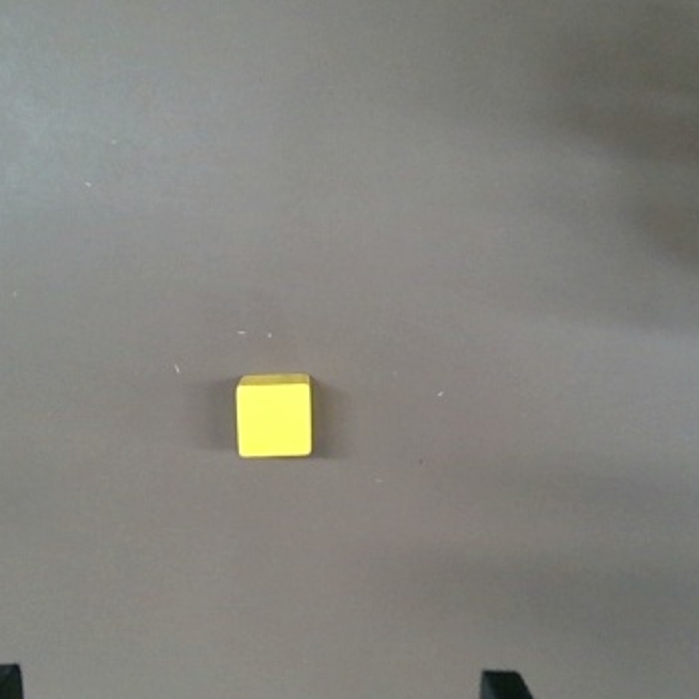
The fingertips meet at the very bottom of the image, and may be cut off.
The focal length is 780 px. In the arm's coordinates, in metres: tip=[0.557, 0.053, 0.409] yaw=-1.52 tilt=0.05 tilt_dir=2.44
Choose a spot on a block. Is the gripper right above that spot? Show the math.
Block: at (276, 418)
Going straight down, the gripper lands at: (308, 413)
Gap right in the image ≈ -0.022 m
Gap up in the image ≈ -0.003 m
Image right, in the arm's axes = (cos(yaw), sin(yaw)) = (cos(-1.52), sin(-1.52)) = (0.051, -0.999)
Image up, in the arm's axes = (-sin(yaw), cos(yaw)) = (0.999, 0.051)
Move = gap right * image right + gap up * image up = -0.022 * (0.051, -0.999) + (-0.003) * (0.999, 0.051) = (-0.004, 0.022) m
Goal = tip + move = (0.557, 0.053) + (-0.004, 0.022) = (0.553, 0.075) m
Length of the move = sqrt((-0.004)^2 + 0.022^2) = 0.022 m
Lined up (within 0.02 m)? 0.022 >= 0.02, so no
